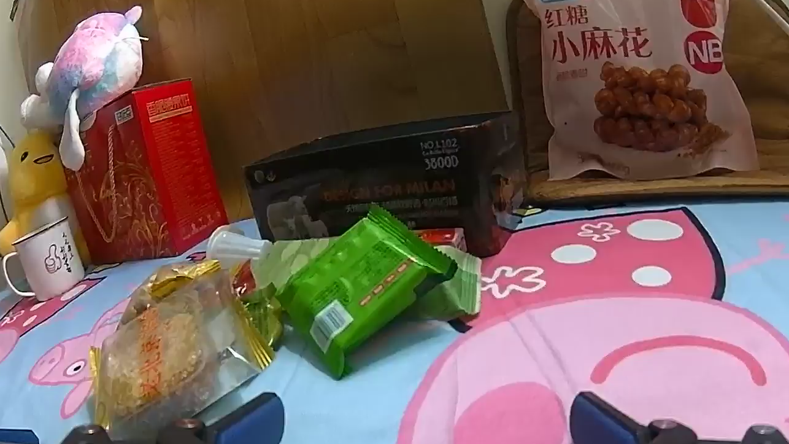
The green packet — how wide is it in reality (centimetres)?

7.7 centimetres

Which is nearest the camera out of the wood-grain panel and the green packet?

the green packet

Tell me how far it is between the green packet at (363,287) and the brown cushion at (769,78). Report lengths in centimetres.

52.3 centimetres

